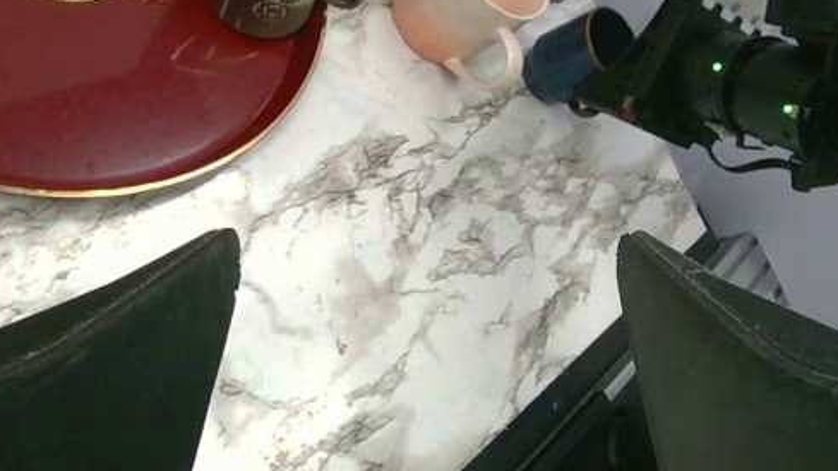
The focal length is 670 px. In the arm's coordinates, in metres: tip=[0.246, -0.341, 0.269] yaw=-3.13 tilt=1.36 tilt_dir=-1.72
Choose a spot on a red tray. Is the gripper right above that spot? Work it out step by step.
Red tray: at (71, 69)
Where the gripper would land: (139, 370)
Offset right in the picture ≈ -0.064 m
Offset up in the picture ≈ 0.147 m
Picture right, in the arm's axes = (cos(yaw), sin(yaw)) = (cos(-3.13), sin(-3.13)) = (-1.000, -0.012)
Picture up, in the arm's axes = (-sin(yaw), cos(yaw)) = (0.012, -1.000)
Move = offset right × picture right + offset up × picture up = -0.064 × (-1.000, -0.012) + 0.147 × (0.012, -1.000) = (0.066, -0.146) m
Goal = tip + move = (0.246, -0.341) + (0.066, -0.146) = (0.312, -0.487) m
Distance to move = √(0.066² + (-0.146)²) = 0.160 m
Lined up (within 0.02 m)? 0.160 ≥ 0.02, so no
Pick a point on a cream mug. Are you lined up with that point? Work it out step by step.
Cream mug: at (475, 5)
Where the gripper would land: (139, 370)
Offset right in the picture ≈ 0.147 m
Offset up in the picture ≈ 0.236 m
Picture right, in the arm's axes = (cos(yaw), sin(yaw)) = (cos(-3.13), sin(-3.13)) = (-1.000, -0.012)
Picture up, in the arm's axes = (-sin(yaw), cos(yaw)) = (0.012, -1.000)
Move = offset right × picture right + offset up × picture up = 0.147 × (-1.000, -0.012) + 0.236 × (0.012, -1.000) = (-0.144, -0.238) m
Goal = tip + move = (0.246, -0.341) + (-0.144, -0.238) = (0.102, -0.579) m
Distance to move = √((-0.144)² + (-0.238)²) = 0.278 m
Lined up (within 0.02 m)? 0.278 ≥ 0.02, so no
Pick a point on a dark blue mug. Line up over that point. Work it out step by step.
Dark blue mug: at (590, 43)
Where the gripper would land: (139, 370)
Offset right in the picture ≈ 0.260 m
Offset up in the picture ≈ 0.254 m
Picture right, in the arm's axes = (cos(yaw), sin(yaw)) = (cos(-3.13), sin(-3.13)) = (-1.000, -0.012)
Picture up, in the arm's axes = (-sin(yaw), cos(yaw)) = (0.012, -1.000)
Move = offset right × picture right + offset up × picture up = 0.260 × (-1.000, -0.012) + 0.254 × (0.012, -1.000) = (-0.257, -0.257) m
Goal = tip + move = (0.246, -0.341) + (-0.257, -0.257) = (-0.011, -0.598) m
Distance to move = √((-0.257)² + (-0.257)²) = 0.363 m
Lined up before moving (within 0.02 m)? 0.363 ≥ 0.02, so no
